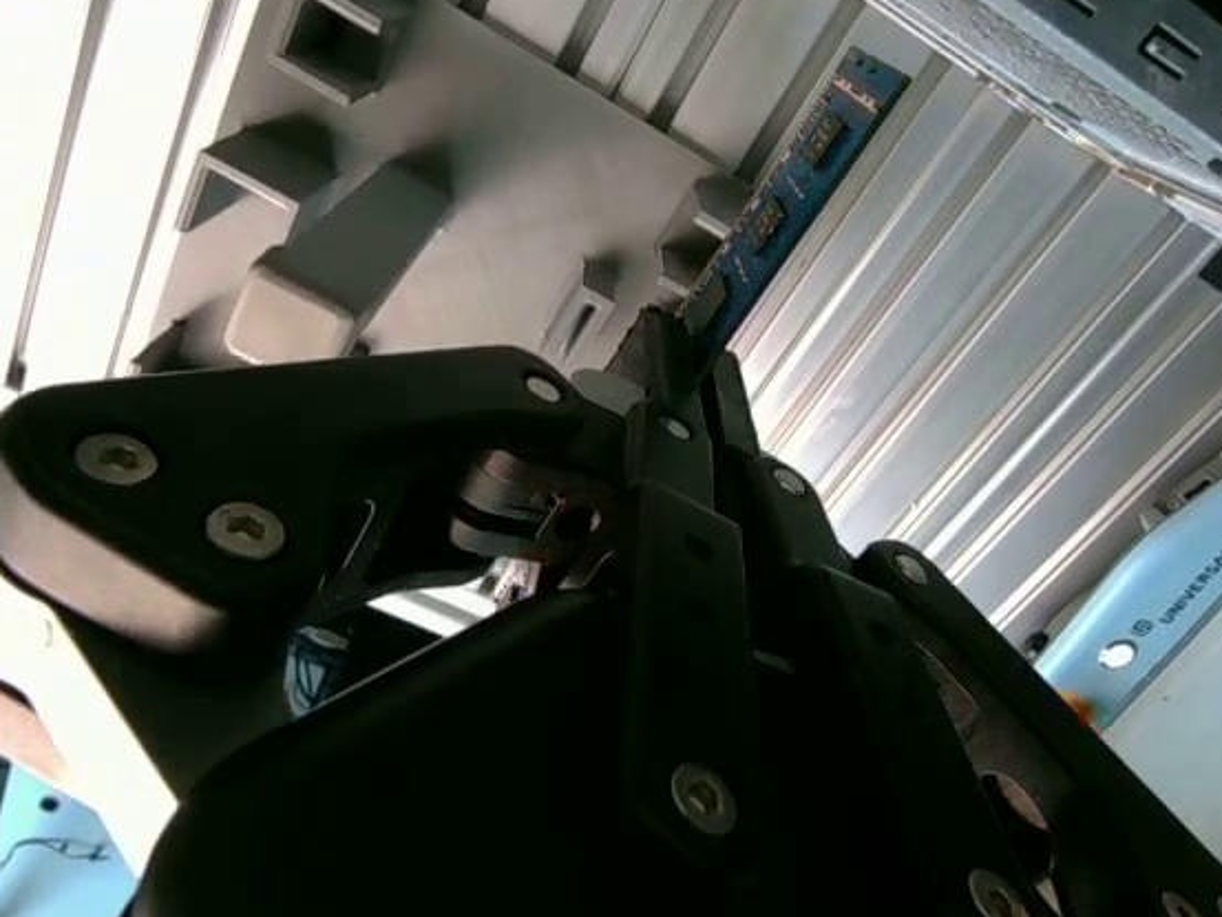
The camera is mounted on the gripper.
Input: In the real world, how long is the ram (cm)?
Output: Judging from the image, the ram is about 5.5 centimeters long.
